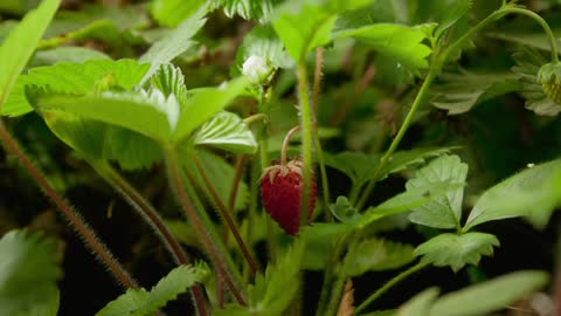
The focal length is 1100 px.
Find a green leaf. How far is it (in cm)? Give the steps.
Location: (115, 109)
Opposite edges: (28, 98), (178, 117)
Span in pixels = √((178 - 28)² + (117 - 98)²) = 151 px
Physical span ≈ 2.6 cm
Distance from the camera = focal length × physical span / span in pixels = 1100 × 2.6 / 151 = 18.9 cm
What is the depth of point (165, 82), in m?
0.216
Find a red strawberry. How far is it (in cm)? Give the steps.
Location: (286, 194)
Opposite edges: (283, 165), (291, 234)
Span in pixels = √((291 - 283)² + (234 - 165)²) = 69 px
Physical span ≈ 1.4 cm
Distance from the camera = focal length × physical span / span in pixels = 1100 × 1.4 / 69 = 22.3 cm
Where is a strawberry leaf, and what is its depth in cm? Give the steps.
Location: (371, 163)
Opposite edges: (327, 165), (452, 148)
Span in pixels = √((452 - 327)² + (165 - 148)²) = 126 px
Physical span ≈ 2.8 cm
Distance from the camera = focal length × physical span / span in pixels = 1100 × 2.8 / 126 = 24.4 cm
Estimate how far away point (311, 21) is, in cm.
19.2
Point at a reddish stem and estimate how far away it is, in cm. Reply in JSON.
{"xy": [286, 144], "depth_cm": 22.8}
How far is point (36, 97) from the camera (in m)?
0.205
